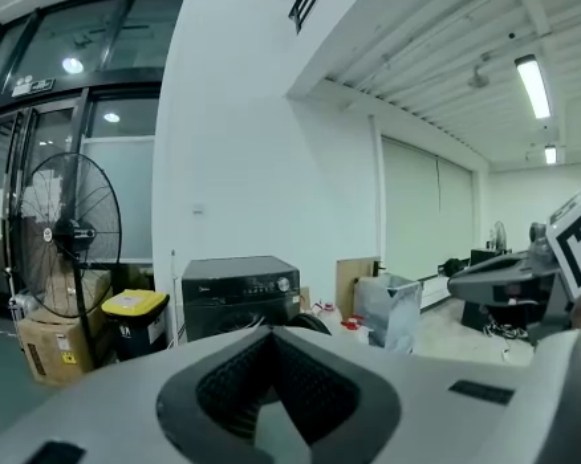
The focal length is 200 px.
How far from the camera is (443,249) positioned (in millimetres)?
3301

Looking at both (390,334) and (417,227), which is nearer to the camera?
(390,334)

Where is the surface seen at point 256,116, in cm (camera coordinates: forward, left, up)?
(169.2, 29.8, 108.8)

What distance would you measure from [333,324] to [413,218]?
88.05 inches

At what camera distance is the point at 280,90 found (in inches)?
69.90

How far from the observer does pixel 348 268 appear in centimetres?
212.6

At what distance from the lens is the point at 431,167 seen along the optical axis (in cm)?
309.0

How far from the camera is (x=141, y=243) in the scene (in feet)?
5.366

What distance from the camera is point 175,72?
1.367 metres

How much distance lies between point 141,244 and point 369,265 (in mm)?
2423

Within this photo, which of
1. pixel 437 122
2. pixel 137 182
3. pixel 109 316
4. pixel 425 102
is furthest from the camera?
pixel 437 122

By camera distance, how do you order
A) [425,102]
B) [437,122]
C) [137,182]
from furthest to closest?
1. [437,122]
2. [425,102]
3. [137,182]

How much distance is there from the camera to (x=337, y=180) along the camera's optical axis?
206.2 cm

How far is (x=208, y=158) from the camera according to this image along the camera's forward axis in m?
1.545

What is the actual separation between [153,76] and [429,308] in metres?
4.934

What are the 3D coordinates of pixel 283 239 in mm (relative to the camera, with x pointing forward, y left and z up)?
(1838, 66, -68)

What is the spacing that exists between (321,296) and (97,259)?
2.332 m

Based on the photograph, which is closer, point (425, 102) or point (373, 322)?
point (373, 322)

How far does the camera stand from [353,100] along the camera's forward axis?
81.67 inches

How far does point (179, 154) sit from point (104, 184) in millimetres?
925

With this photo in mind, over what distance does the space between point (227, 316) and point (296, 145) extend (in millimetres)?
1625

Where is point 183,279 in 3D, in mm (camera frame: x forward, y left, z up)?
(837, 490, -222)
